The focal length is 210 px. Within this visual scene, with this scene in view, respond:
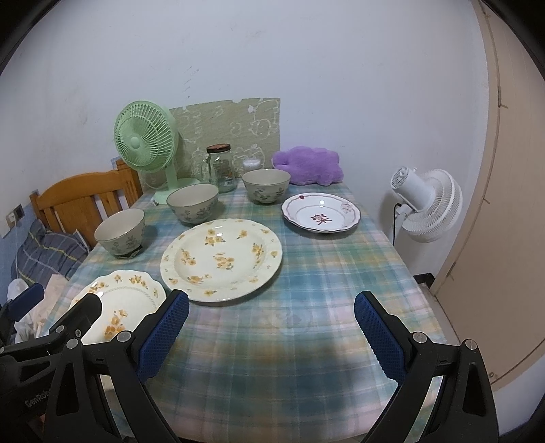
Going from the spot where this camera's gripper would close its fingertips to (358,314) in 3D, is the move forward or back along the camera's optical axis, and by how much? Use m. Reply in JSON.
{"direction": "back", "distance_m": 0.026}

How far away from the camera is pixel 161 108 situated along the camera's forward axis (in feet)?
1.306

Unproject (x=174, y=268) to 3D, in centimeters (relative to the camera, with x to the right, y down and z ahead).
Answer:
(-15.6, 5.6, 31.0)

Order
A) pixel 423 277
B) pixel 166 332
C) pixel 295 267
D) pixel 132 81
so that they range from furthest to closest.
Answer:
pixel 423 277 → pixel 132 81 → pixel 295 267 → pixel 166 332

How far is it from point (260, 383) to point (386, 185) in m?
0.834

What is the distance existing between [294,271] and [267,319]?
0.336ft

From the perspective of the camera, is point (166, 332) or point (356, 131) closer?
point (166, 332)

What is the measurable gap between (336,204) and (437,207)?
0.388 meters

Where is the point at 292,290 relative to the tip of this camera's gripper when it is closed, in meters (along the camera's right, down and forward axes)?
(0.031, 0.050, 0.183)

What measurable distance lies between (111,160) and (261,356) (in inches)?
34.93

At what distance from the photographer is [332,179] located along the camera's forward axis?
0.639 metres

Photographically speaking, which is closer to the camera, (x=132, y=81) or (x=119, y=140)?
(x=119, y=140)

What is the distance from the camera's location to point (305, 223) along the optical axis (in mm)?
455

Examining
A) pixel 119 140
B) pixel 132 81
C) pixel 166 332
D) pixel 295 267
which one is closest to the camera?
pixel 166 332

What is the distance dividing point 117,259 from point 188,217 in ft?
0.636

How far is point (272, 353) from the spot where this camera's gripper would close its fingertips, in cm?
14.8

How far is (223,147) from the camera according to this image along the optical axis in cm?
54.8

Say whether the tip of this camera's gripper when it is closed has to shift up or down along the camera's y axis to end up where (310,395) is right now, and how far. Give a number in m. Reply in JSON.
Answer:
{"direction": "down", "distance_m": 0.142}

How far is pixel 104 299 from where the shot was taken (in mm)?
263

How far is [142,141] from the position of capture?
42.6cm

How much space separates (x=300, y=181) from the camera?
640 mm

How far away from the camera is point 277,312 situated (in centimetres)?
28.0

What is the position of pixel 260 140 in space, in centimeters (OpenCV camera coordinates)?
(-3.7, -31.2, 66.0)

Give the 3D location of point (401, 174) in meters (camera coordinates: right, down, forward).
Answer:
(0.441, -0.197, 0.593)

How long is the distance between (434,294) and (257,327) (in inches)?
54.92

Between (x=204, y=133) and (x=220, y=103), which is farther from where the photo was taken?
(x=204, y=133)

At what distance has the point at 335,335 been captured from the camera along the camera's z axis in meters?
0.244
